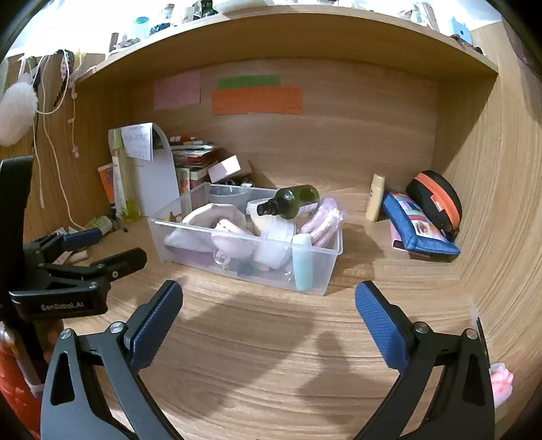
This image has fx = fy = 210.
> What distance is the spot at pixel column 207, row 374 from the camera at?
~0.154 metres
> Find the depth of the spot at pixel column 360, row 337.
~0.188 metres
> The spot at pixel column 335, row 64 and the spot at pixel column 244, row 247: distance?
~0.405 metres
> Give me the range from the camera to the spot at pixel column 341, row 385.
~0.141 metres
